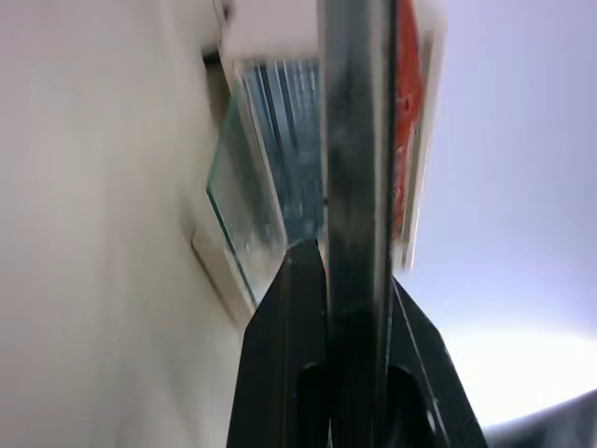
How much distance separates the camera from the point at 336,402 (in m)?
0.061

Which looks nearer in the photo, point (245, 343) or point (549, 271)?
point (245, 343)

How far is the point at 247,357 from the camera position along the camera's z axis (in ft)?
0.202

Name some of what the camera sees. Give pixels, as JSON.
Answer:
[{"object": "tray", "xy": [354, 169]}]

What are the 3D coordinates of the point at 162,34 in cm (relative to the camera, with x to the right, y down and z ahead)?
(-7.5, -10.5, 20.0)

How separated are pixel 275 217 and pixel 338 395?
1.058ft

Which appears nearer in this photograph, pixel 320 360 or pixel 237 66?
pixel 320 360

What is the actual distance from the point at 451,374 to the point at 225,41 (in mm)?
291

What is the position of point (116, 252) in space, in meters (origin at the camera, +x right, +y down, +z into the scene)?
(-0.078, 0.012, 0.156)

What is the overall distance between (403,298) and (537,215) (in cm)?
84.4

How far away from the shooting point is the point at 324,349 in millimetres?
61

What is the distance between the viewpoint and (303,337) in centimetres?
6.3

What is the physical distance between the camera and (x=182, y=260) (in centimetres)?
21.2

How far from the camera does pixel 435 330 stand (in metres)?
0.066

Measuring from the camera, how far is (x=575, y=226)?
767 millimetres

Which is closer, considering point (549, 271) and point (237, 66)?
point (237, 66)

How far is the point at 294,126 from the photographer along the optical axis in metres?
0.336
